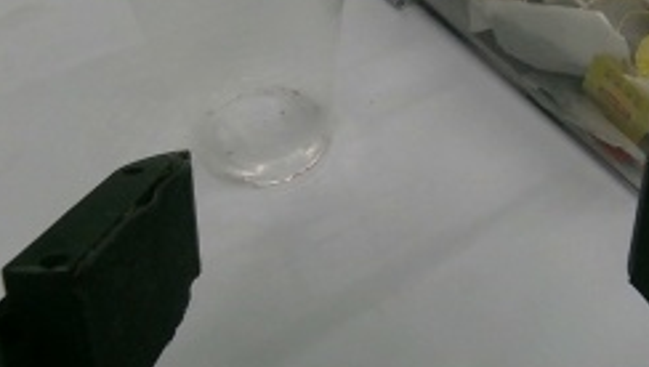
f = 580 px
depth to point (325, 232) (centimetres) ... 19
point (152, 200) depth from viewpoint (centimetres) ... 8
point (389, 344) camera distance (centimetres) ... 17
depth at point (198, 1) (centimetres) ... 13
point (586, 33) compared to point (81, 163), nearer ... point (586, 33)
